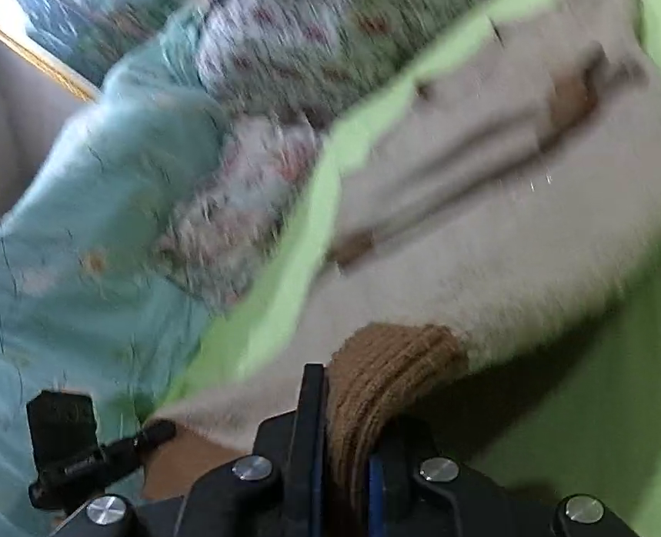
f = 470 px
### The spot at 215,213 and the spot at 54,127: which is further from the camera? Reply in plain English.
Out of the spot at 215,213 and the spot at 54,127, the one further from the camera is the spot at 54,127.

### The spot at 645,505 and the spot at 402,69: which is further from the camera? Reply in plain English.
Out of the spot at 645,505 and the spot at 402,69, the one further from the camera is the spot at 402,69.

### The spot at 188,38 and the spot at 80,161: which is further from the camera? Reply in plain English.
Out of the spot at 188,38 and the spot at 80,161, the one further from the camera is the spot at 188,38.

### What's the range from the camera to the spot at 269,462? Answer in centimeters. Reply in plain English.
The spot at 269,462 has a depth from the camera of 8.3 cm.

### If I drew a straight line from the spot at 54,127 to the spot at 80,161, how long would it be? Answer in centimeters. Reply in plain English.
The segment joining the spot at 54,127 and the spot at 80,161 has a length of 160.6 cm.

